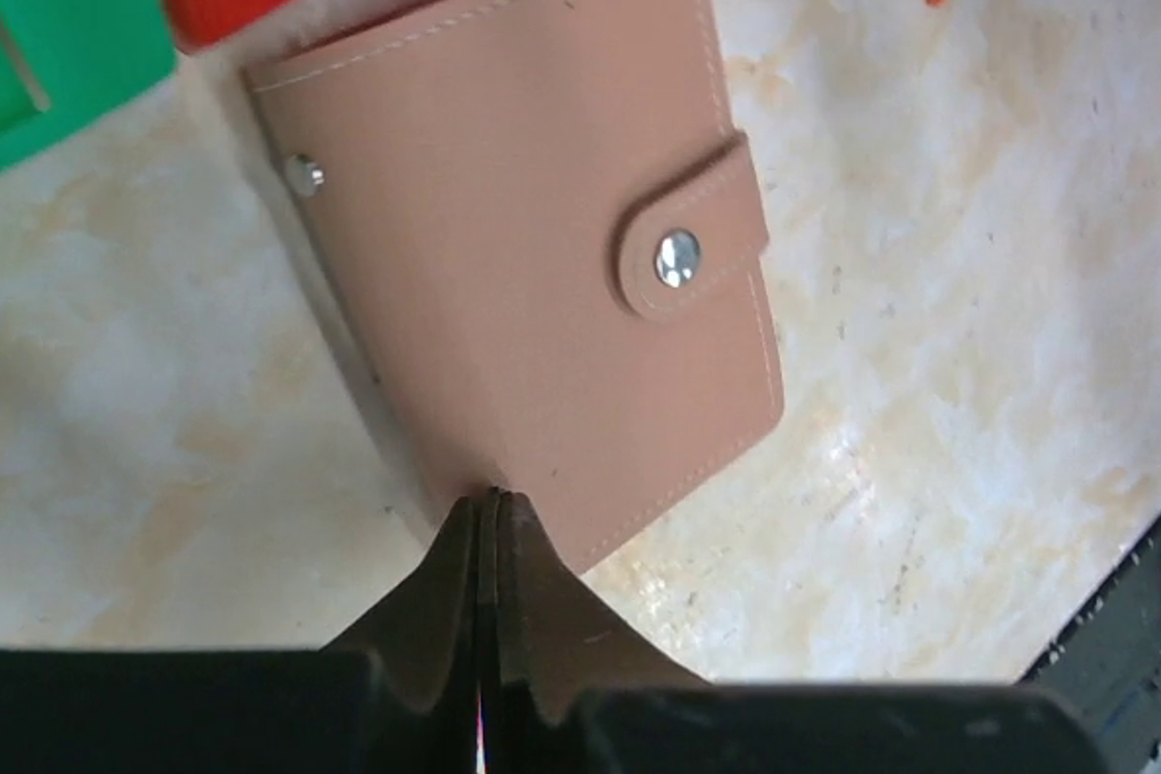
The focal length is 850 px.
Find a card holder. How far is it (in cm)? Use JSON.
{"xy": [532, 270], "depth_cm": 14.1}
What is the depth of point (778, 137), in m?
0.185
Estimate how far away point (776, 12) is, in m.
0.176
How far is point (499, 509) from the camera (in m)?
0.141
